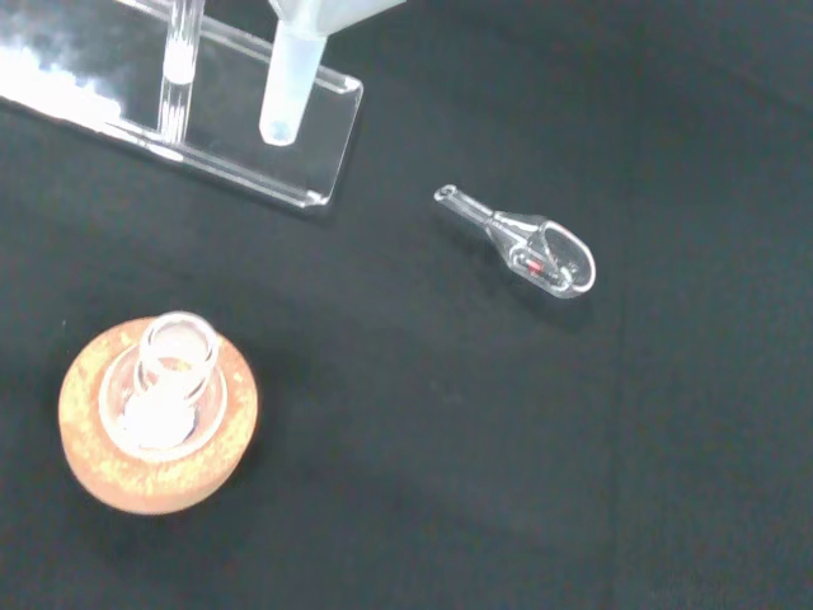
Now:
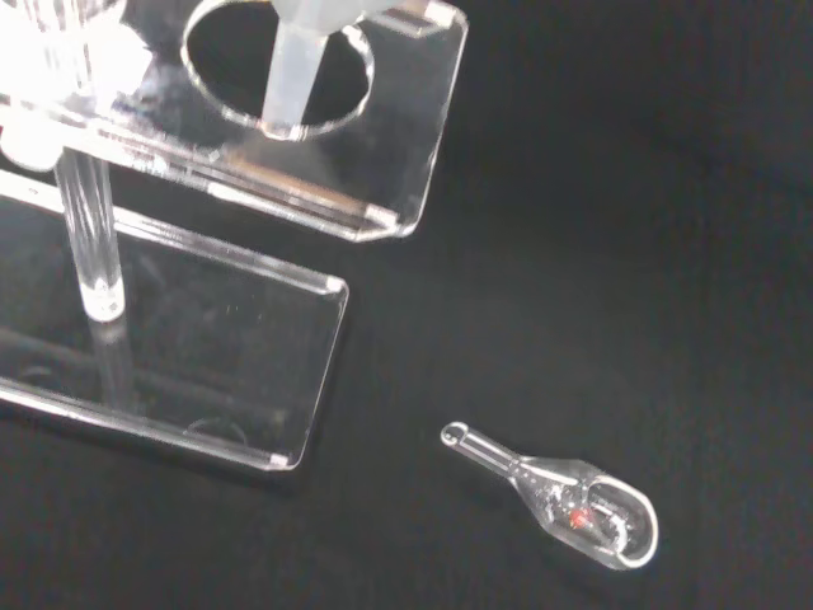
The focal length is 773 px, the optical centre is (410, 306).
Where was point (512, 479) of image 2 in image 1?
[486, 228]
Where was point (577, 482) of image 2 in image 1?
[536, 229]
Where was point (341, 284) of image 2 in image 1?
[356, 84]
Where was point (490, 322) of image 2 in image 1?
[471, 126]
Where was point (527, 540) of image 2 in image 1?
[498, 273]
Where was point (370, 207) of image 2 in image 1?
out of view
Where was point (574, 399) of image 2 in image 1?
[534, 186]
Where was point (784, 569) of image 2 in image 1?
[690, 316]
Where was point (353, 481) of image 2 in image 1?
[368, 219]
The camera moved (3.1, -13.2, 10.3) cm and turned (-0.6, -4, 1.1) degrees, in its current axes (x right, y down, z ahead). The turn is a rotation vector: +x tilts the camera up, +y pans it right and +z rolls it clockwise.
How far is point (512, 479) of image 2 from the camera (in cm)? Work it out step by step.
Match in image 1: (486, 228)
Lens distortion: small
With the camera's turn undone = (486, 228) rotated by (0.6, 4, -1.1) degrees = (539, 217)
Parallax in y = 217 − 479 = -262 px
Pixels from centre = 217 − 306 = -89 px
Depth = (focal length × move down − pixels from centre × move ahead) ÷ parallax = (773 × (-13.2) − (-89) × 10.3) ÷ (-262) = (-10203.6 − (-916.7)) ÷ (-262) = -9286.9 ÷ (-262) = 35.4 cm
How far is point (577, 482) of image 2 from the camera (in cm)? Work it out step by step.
Match in image 1: (536, 229)
Lens distortion: small
With the camera's turn undone = (536, 229) rotated by (0.6, 4, -1.1) degrees = (591, 217)
Parallax in y = 217 − 482 = -265 px
Pixels from centre = 217 − 306 = -89 px
Depth = (focal length × move down − pixels from centre × move ahead) ÷ parallax = (773 × (-13.2) − (-89) × 10.3) ÷ (-265) = (-10203.6 − (-916.7)) ÷ (-265) = -9286.9 ÷ (-265) = 35.0 cm
